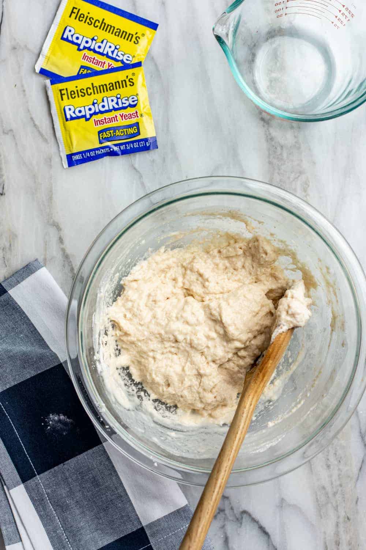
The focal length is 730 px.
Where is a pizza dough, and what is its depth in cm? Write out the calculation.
Position in the image: (201, 319)
Endpoints: (112, 372), (279, 267)
Span in pixels = sqrt((279 - 112)**2 + (372 - 267)**2) = 197 px
True span ~ 15.6 cm
Depth = focal length * true span / span in pixels = 730 * 15.6 / 197 = 57.8 cm
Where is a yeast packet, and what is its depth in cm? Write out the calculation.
Position in the image: (101, 114)
Endpoints: (53, 122), (149, 105)
Span in pixels = sqrt((149 - 53)**2 + (122 - 105)**2) = 97 px
True span ~ 8.2 cm
Depth = focal length * true span / span in pixels = 730 * 8.2 / 97 = 61.7 cm
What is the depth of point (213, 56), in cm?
62.0
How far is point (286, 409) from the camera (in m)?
0.594
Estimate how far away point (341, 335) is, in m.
0.570
